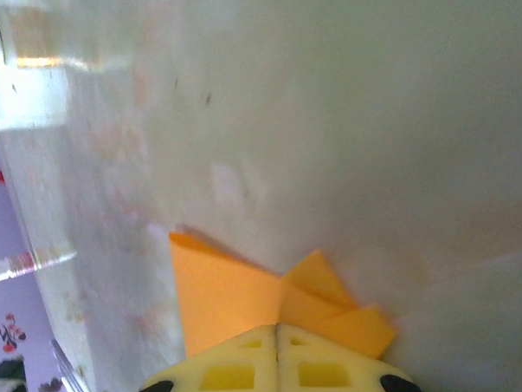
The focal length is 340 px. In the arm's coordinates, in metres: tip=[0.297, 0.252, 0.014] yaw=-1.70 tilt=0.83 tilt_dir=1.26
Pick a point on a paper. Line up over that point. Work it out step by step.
Paper: at (224, 294)
Going straight down, the gripper lands at: (284, 334)
Error right in the picture ≈ -0.024 m
Error up in the picture ≈ 0.004 m
Picture right, in the arm's axes = (cos(yaw), sin(yaw)) = (cos(-1.70), sin(-1.70)) = (-0.129, -0.992)
Picture up, in the arm's axes = (-sin(yaw), cos(yaw)) = (0.992, -0.129)
Move = error right × picture right + error up × picture up = -0.024 × (-0.129, -0.992) + 0.004 × (0.992, -0.129) = (0.007, 0.023) m
Goal = tip + move = (0.297, 0.252) + (0.007, 0.023) = (0.304, 0.275) m
Length of the move = √(0.007² + 0.023²) = 0.024 m
Lined up to begin with (within 0.02 m)? 0.024 ≥ 0.02, so no
